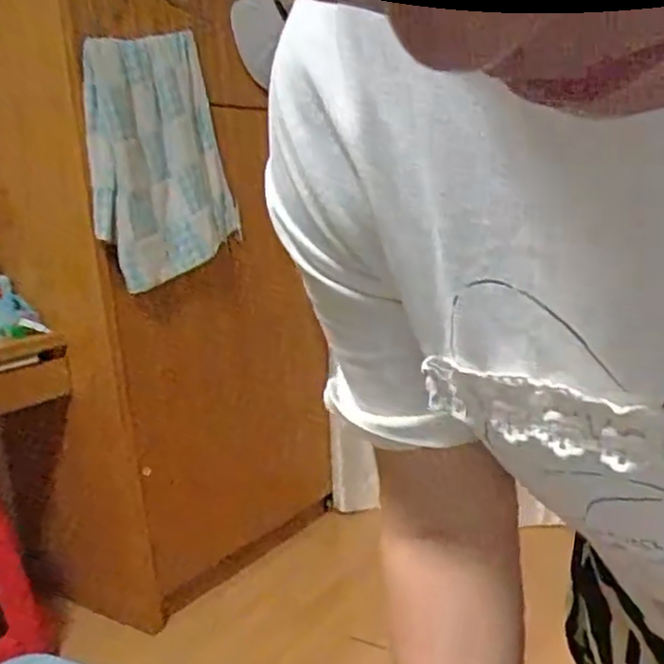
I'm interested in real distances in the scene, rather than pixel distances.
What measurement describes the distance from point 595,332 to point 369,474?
219.7cm

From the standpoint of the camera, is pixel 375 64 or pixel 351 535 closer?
pixel 375 64

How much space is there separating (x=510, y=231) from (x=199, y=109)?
5.454 ft

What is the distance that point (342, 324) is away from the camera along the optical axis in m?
0.348

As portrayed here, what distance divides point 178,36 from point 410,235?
64.85 inches

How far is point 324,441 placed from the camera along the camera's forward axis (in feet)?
8.148

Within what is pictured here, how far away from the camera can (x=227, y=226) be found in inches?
77.45

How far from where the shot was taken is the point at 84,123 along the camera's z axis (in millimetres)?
1501

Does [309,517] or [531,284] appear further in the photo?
[309,517]

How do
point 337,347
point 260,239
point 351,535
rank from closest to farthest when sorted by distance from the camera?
point 337,347, point 260,239, point 351,535

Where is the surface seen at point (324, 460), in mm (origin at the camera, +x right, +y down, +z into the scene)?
(-25, 450, 2481)

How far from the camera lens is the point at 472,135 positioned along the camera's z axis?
252 millimetres

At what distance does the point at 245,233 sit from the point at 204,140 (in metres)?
0.330

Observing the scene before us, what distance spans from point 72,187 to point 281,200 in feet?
4.298

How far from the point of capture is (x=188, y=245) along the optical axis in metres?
1.745

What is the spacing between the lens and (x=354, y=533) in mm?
2338

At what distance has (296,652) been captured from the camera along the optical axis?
6.250 feet

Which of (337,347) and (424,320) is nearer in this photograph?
(424,320)

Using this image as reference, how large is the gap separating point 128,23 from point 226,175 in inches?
18.39

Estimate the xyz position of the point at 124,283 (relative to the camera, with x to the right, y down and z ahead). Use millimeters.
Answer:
(-485, -114, 1652)

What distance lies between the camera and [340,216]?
0.291 m

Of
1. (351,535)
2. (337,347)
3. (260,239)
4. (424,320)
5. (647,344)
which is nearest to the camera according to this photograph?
(647,344)

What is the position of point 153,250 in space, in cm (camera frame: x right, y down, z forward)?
(-41.8, -19.2, 165.7)
